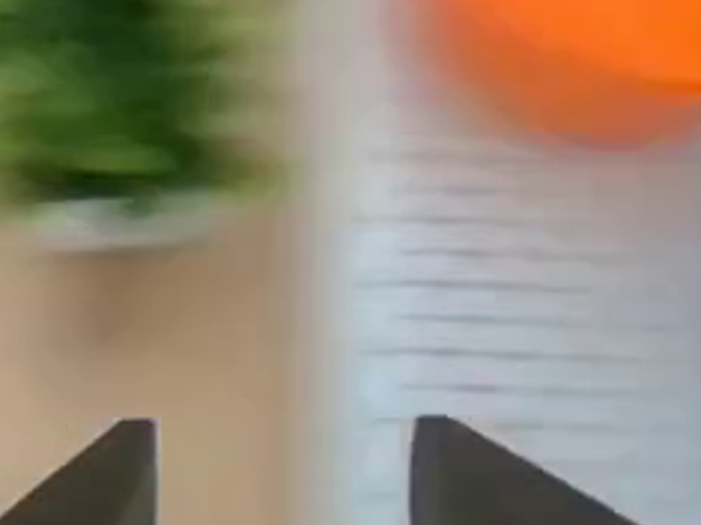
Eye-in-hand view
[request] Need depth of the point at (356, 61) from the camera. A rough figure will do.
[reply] 24 cm
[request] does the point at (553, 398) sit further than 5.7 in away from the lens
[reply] Yep
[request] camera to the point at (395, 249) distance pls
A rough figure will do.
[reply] 23 cm
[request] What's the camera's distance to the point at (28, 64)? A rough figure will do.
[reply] 24 cm
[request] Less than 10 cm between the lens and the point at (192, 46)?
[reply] Nope
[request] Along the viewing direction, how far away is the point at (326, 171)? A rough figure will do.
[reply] 23 cm
